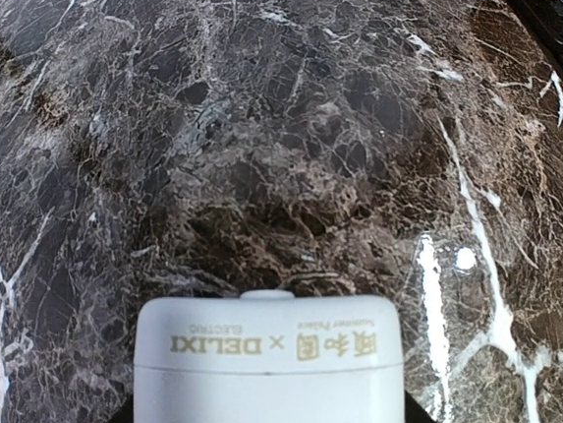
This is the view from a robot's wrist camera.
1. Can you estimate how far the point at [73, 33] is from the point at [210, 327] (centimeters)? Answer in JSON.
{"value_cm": 25.3}
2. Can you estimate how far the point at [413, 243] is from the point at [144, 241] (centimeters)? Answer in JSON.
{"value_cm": 10.8}
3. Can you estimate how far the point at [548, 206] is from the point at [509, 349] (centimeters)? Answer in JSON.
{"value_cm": 7.4}
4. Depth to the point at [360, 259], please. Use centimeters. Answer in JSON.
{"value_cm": 12.5}
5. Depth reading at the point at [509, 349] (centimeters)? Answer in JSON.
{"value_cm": 10.7}
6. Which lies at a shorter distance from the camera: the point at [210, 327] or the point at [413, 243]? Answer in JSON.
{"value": "point at [210, 327]"}
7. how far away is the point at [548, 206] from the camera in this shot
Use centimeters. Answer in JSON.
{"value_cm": 13.0}
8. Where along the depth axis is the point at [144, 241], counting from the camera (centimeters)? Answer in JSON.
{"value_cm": 13.0}
